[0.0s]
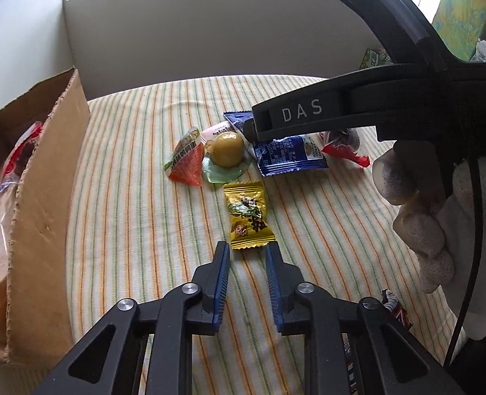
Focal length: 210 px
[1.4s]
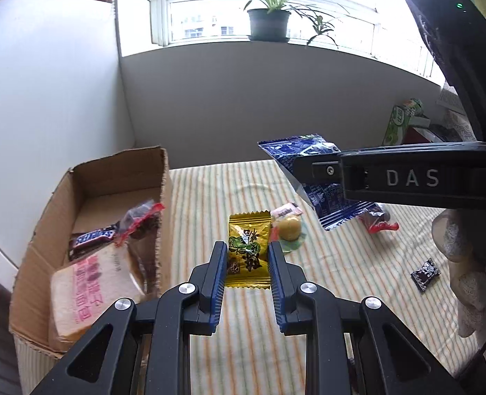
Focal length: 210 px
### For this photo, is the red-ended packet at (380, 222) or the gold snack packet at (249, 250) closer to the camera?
The gold snack packet.

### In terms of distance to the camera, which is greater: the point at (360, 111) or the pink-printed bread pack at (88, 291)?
The point at (360, 111).

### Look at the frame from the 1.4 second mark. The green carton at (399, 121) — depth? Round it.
72 cm.

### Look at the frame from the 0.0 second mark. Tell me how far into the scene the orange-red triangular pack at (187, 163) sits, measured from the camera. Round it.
14 cm.

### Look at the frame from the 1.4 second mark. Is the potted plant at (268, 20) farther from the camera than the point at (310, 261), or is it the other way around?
The potted plant at (268, 20).

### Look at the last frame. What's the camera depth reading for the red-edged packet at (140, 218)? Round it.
17 cm.

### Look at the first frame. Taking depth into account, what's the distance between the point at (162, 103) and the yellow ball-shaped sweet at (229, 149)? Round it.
11 cm.

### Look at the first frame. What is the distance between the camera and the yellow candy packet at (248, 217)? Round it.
13 cm.

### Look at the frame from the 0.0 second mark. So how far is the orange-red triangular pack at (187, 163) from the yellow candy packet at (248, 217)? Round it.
6 cm.

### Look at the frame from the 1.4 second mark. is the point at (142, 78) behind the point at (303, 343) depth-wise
Yes.

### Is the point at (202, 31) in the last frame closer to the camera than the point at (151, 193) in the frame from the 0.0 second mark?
No.

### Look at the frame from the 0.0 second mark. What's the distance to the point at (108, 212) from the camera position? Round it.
13 cm.

